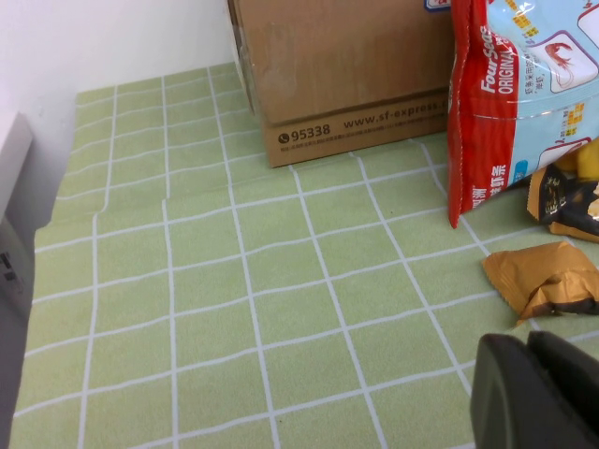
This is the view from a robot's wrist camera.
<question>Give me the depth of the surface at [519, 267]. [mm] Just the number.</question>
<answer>304</answer>
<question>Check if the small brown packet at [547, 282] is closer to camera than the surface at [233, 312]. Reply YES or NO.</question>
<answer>YES.</answer>
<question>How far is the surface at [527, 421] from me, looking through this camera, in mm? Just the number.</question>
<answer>80</answer>
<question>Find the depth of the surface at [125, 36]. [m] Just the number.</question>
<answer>0.556</answer>
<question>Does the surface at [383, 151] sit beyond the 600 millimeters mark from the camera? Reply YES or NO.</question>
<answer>NO.</answer>
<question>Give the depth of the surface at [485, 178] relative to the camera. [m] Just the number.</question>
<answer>0.343</answer>
